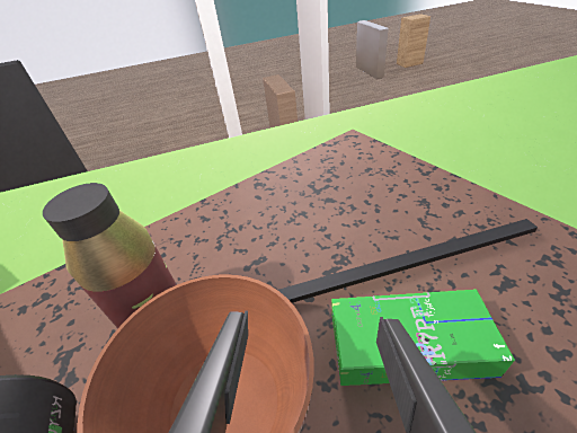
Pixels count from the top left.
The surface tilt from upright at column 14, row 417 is 41°.
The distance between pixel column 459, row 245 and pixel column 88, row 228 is 10 in.
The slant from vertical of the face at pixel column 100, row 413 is 14°.
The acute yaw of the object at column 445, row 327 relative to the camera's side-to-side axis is 1°.
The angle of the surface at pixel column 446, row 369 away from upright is 1°.
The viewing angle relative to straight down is 49°.
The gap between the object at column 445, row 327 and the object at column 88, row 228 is 4 in.
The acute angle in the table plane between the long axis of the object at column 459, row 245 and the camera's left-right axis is 15°.
